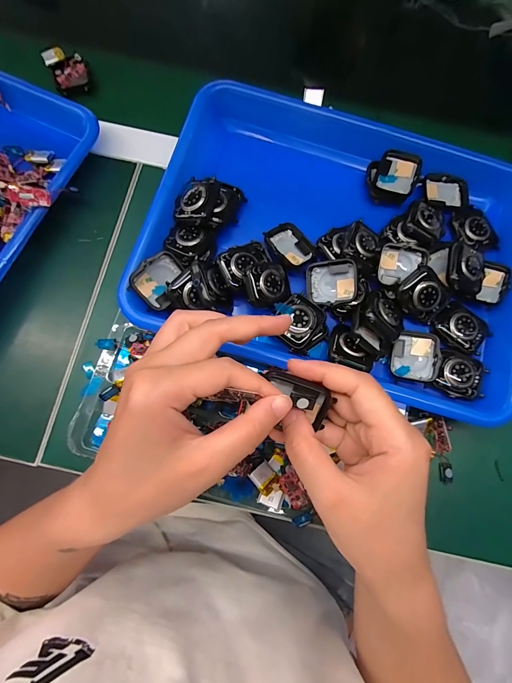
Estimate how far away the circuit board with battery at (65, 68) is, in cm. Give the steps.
Edge pixels: (56, 46), (80, 92)
Real size ≈ 5.4 cm
Apparent size = √((80 − 56)² + (92 − 46)²) = 52 px
Focal length ≈ 330 px
Distance from the camera = focal length × real size ÷ apparent size = 330 × 5.4 ÷ 52 = 34.3 cm
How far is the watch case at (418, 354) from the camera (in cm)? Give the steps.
Edge pixels: (390, 357), (441, 357)
Real size ≈ 4.3 cm
Apparent size = 441 − 390 = 51 px
Distance from the camera = focal length × real size ÷ apparent size = 330 × 4.3 ÷ 51 = 27.8 cm
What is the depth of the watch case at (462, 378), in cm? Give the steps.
Edge pixels: (439, 368), (481, 384)
Real size ≈ 3.7 cm
Apparent size = √((481 − 439)² + (384 − 368)²) = 45 px
Distance from the camera = focal length × real size ÷ apparent size = 330 × 3.7 ÷ 45 = 27.1 cm
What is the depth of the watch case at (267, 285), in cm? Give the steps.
Edge pixels: (244, 286), (289, 286)
Real size ≈ 3.7 cm
Apparent size = 289 − 244 = 45 px
Distance from the camera = focal length × real size ÷ apparent size = 330 × 3.7 ÷ 45 = 27.1 cm
